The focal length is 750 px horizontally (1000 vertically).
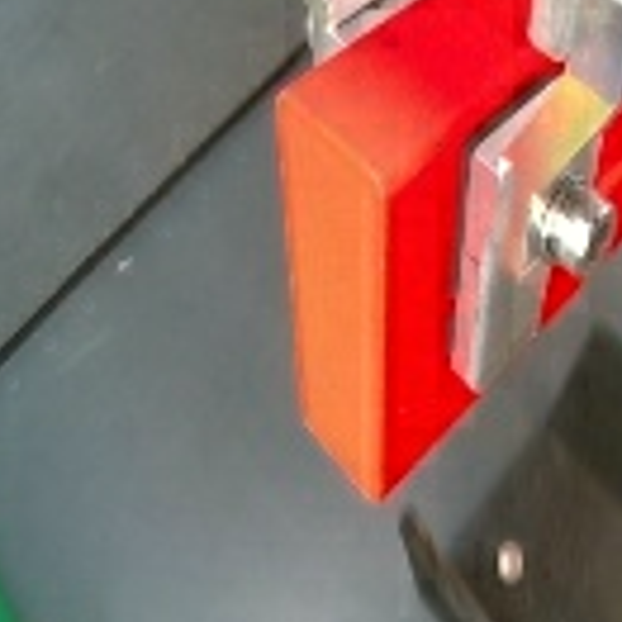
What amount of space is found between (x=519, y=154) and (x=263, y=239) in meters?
0.275

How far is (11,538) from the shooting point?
1.152ft

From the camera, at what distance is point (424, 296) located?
128 mm

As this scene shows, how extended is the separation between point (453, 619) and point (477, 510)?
0.035 m

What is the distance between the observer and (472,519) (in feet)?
0.979

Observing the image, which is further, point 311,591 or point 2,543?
point 2,543

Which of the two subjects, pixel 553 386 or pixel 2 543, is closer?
pixel 553 386

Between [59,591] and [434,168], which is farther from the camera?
[59,591]

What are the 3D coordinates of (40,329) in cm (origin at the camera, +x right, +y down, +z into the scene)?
(-13.6, 0.8, 39.2)

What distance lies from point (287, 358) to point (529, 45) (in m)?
0.239

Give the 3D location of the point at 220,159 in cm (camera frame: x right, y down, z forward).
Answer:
(-4.6, -5.9, 40.8)

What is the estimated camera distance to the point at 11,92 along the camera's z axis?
0.374 metres

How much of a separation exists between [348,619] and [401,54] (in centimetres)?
21.8

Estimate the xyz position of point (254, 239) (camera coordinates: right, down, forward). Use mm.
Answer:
(-28, -26, 384)

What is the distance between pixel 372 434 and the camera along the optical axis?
5.56 inches

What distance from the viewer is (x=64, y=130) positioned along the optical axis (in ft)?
1.258

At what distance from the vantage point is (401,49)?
0.126 meters

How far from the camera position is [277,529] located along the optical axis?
0.324 m

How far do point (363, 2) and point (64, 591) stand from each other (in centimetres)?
26.5

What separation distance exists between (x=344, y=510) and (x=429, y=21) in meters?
0.216

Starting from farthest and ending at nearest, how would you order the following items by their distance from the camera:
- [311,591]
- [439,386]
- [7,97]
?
[7,97], [311,591], [439,386]

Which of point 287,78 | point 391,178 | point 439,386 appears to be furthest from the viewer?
point 287,78

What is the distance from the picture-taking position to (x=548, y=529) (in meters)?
0.290
